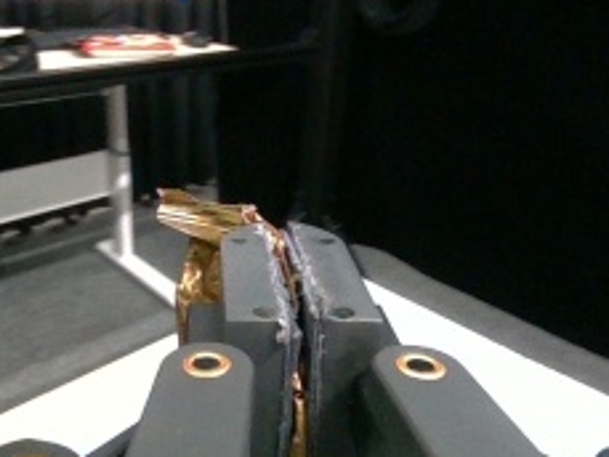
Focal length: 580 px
The camera's distance to point (33, 256) comes out to 1.9m.
In the comparison between point (328, 349) and point (232, 27), the closer to the camera is point (328, 349).
Seen from the camera, point (110, 81) lies at a depth of 1.1m.
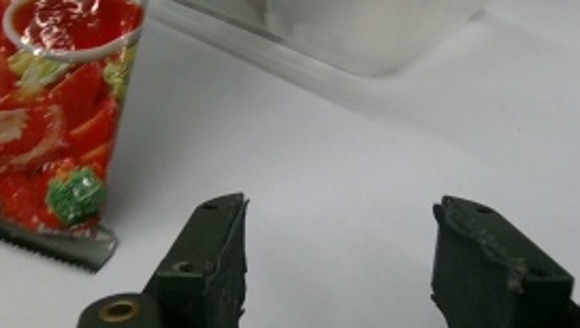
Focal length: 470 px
The camera's distance to point (150, 197) comes out to 0.2m.
In the comparison between point (175, 101) and point (24, 139), the closer to the camera is point (24, 139).
Seen from the camera, point (214, 162) lies at a depth of 0.2m.
